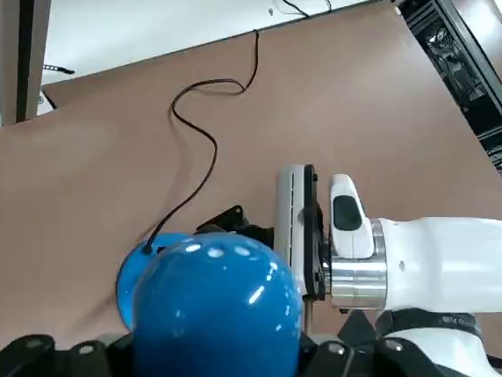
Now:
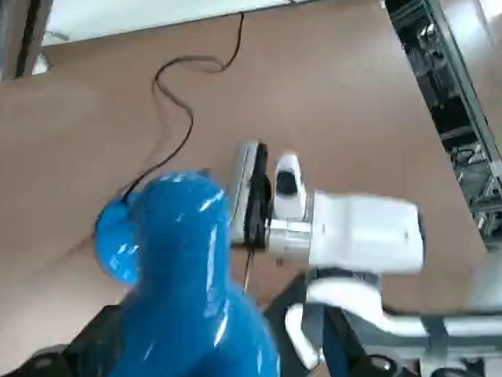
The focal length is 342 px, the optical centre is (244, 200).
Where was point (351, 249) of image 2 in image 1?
[442, 287]
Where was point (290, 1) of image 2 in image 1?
[304, 15]
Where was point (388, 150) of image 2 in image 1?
[428, 160]
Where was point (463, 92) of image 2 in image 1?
[493, 91]
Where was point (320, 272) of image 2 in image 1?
[396, 318]
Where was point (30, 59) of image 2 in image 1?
[31, 101]
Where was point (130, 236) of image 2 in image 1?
hidden
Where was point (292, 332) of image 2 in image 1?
out of view
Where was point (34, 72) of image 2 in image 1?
[39, 113]
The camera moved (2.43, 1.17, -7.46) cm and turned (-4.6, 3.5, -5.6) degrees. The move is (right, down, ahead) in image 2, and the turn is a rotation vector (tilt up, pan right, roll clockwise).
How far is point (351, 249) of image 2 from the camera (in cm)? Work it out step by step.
Same point in image 1: (442, 287)
Lens distortion: small
Corrected for the turn = (442, 287) rotated by (4.6, -3.5, 5.6) degrees = (404, 273)
Shift in x = 404 - 351 = 53 px
Pixels from centre = 404 - 244 = 160 px
Depth = (focal length * move right - pixels from centre * move ahead) / shift = (342 * 2.43 - 160 * (-7.46)) / 53 = (831.06 - (-1193.6)) / 53 = 2024.66 / 53 = 38.2 cm
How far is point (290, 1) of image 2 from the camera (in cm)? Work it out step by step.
Same point in image 1: (304, 15)
Lens distortion: small
Corrected for the turn = (304, 15) rotated by (4.6, -3.5, 5.6) degrees = (305, -14)
Shift in x = 305 - 290 = 15 px
Pixels from centre = 305 - 244 = 61 px
Depth = (focal length * move right - pixels from centre * move ahead) / shift = (342 * 2.43 - 61 * (-7.46)) / 15 = (831.06 - (-455.06)) / 15 = 1286.12 / 15 = 85.7 cm
